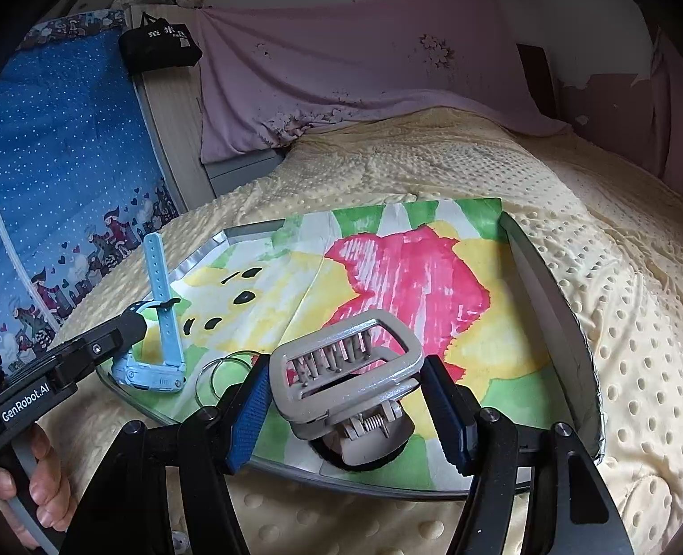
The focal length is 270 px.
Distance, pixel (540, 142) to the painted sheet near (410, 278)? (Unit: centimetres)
103.3 centimeters
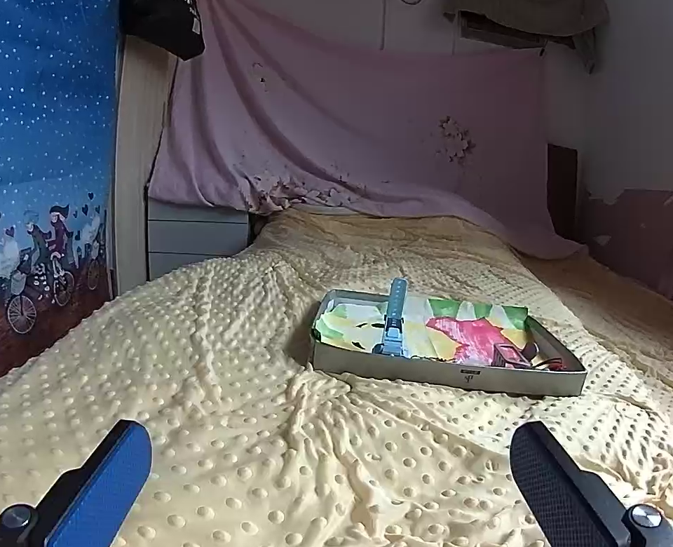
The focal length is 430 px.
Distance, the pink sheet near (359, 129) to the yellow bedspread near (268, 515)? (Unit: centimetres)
175.2 centimeters
